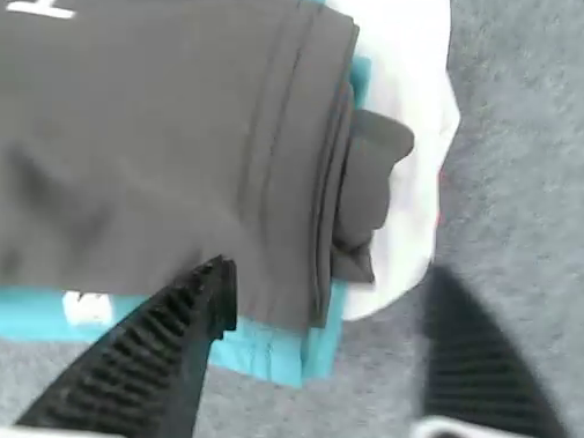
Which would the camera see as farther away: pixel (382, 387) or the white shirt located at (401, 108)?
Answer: pixel (382, 387)
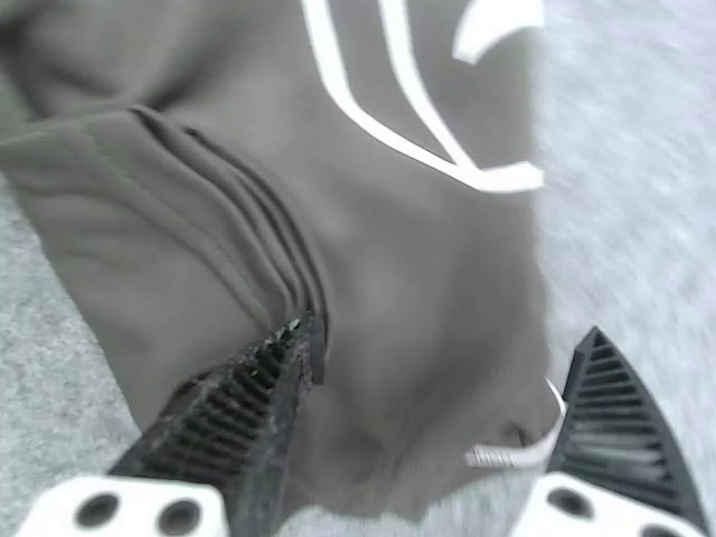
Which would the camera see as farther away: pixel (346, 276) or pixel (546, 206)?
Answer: pixel (546, 206)
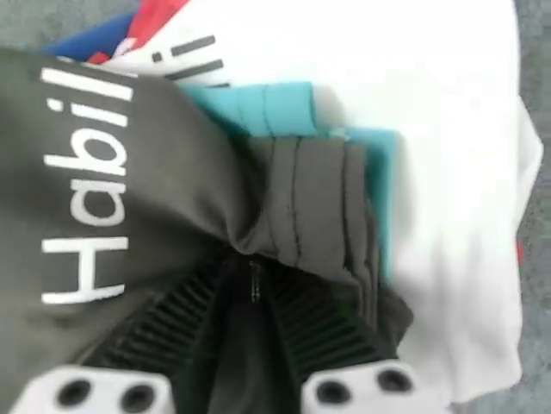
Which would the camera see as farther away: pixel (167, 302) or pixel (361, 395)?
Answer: pixel (167, 302)
